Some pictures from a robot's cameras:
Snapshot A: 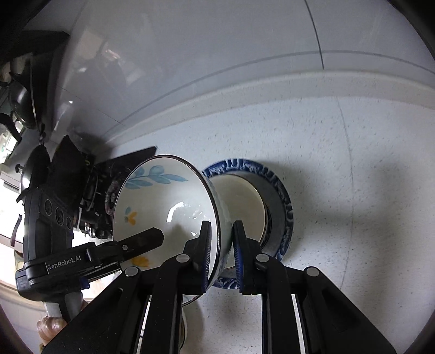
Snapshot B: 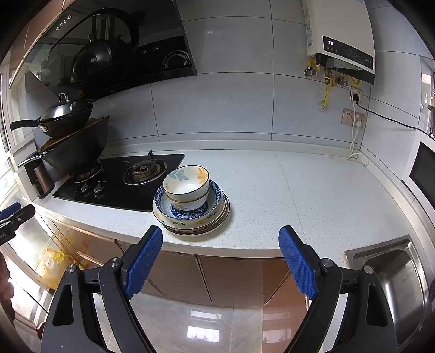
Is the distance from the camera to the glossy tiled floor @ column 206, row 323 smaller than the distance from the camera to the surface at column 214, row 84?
Nope

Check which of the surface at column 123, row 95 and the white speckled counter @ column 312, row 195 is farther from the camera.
The surface at column 123, row 95

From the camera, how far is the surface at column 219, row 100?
Approximately 28.3 in

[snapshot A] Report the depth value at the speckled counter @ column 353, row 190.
Approximately 6.4 in

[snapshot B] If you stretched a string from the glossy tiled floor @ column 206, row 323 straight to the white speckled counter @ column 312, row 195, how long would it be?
Approximately 38.0 in

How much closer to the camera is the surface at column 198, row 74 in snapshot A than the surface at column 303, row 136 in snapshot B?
20.6 in

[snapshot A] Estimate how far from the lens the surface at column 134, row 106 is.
Approximately 13.5 in

